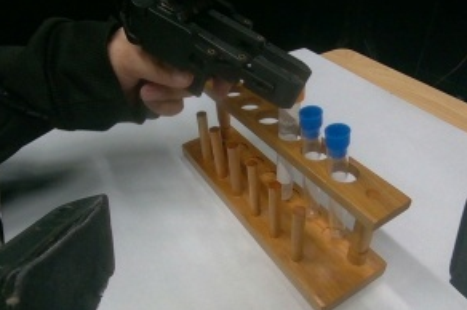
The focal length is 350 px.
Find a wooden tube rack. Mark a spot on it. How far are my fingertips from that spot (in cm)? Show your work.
Where the fingertips would meet: pixel (273, 208), depth ≈ 11.2 cm
Wooden tube rack: pixel (330, 264), depth ≈ 27.5 cm
Forward = object depth - fingertip depth = 27.5 - 11.2 = 16.3 cm
Right of the fingertips ≈ 5.8 cm
Down from the fingertips ≈ 5.4 cm
Total distance = √(forward² + right² + down²) = √(16.3² + 5.8² + 5.4²) = 18.1 cm
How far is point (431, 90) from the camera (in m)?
0.53
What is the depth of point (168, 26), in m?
0.22
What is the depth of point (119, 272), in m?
0.29
